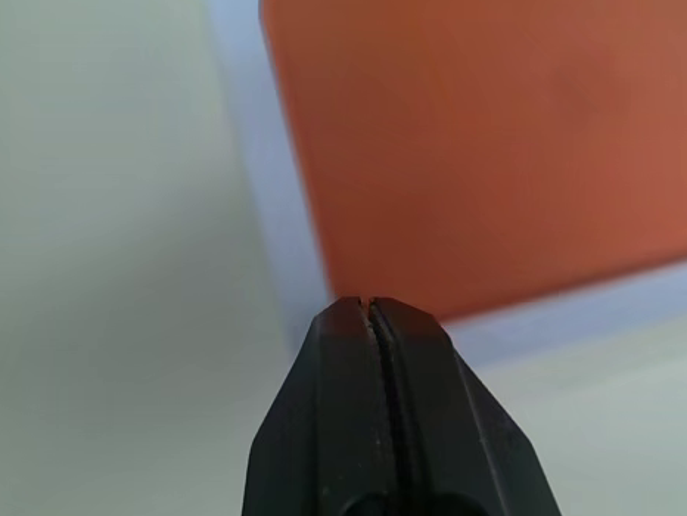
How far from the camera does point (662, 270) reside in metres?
0.109

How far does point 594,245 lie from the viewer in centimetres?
10.6

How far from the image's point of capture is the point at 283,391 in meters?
0.068

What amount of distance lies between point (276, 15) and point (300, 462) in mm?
80

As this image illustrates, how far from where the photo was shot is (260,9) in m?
0.120

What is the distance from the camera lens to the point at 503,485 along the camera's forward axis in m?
0.060

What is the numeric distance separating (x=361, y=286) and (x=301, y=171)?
2.3cm

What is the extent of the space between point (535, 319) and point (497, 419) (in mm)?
44

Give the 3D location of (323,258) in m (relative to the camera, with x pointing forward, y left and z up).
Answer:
(0.100, 0.003, 0.000)

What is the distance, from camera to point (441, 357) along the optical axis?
0.073m

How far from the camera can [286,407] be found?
66 mm

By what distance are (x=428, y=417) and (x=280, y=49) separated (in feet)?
0.238

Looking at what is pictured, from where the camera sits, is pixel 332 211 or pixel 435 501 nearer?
pixel 435 501

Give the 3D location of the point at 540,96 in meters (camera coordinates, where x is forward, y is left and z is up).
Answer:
(0.111, -0.036, 0.030)

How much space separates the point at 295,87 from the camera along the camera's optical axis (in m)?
0.106

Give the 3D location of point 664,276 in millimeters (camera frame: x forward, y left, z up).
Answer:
(111, -60, -4)

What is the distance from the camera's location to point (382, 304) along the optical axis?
0.086 meters

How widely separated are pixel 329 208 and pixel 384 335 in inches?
1.25

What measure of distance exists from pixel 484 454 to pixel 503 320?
45 millimetres
